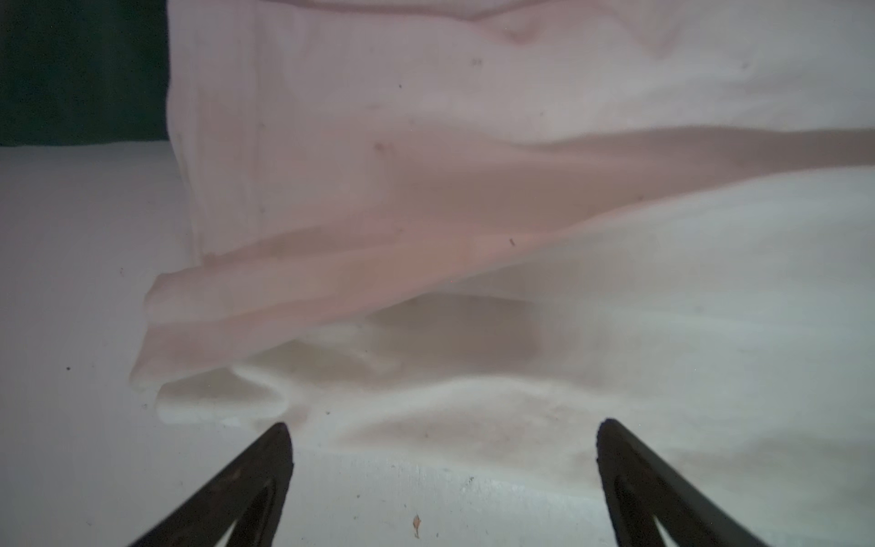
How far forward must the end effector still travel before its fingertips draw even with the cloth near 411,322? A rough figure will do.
5 centimetres
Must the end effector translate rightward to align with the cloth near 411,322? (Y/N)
N
